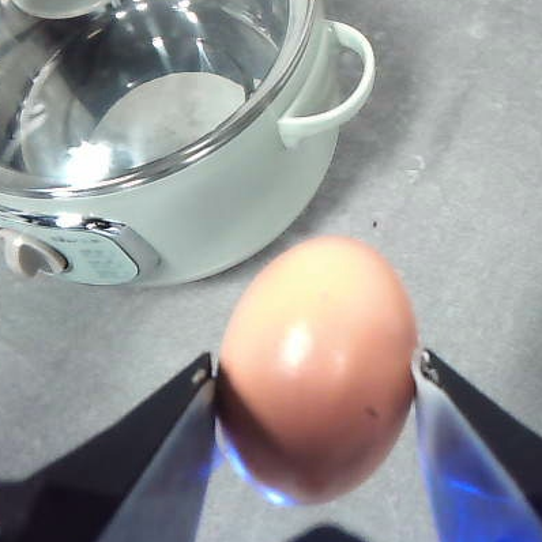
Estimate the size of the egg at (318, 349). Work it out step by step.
True span ≈ 5.3 cm
Endpoints: (309, 502), (325, 237)
Span in pixels = √((325 − 309)² + (502 − 237)²) = 265 px
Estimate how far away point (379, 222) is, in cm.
41.9
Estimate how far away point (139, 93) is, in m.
0.45
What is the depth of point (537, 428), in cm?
35.3
